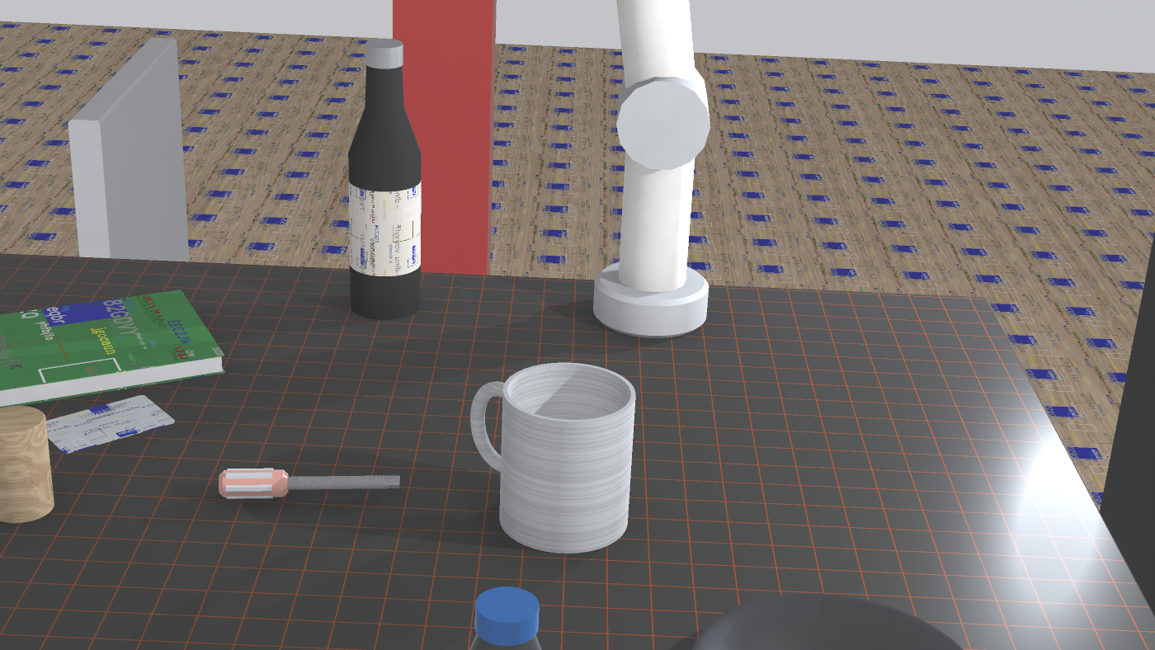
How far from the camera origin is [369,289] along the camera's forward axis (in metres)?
1.403

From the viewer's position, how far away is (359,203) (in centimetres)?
137.7

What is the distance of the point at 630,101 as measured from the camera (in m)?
1.324

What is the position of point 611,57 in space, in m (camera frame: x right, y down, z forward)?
(0.116, -0.908, 5.663)

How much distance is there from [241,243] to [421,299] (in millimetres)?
2613

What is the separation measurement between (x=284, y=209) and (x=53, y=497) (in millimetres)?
3138

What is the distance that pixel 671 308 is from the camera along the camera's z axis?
139.0 cm

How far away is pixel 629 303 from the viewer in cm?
139.0

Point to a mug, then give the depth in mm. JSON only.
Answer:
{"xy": [560, 458], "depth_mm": 1060}

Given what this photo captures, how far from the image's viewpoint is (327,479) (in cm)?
113.5

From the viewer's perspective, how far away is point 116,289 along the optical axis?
1.448 meters

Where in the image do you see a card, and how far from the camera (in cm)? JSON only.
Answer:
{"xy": [106, 423], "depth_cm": 122.2}

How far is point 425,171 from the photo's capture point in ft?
11.597

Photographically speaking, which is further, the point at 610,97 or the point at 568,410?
the point at 610,97

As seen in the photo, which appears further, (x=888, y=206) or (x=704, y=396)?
(x=888, y=206)

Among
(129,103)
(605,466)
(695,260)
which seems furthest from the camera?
(695,260)

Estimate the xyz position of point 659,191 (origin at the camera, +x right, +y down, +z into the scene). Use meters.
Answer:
(0.067, -0.109, 1.367)

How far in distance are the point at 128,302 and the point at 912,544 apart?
2.215ft

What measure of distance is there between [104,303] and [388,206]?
0.249 metres
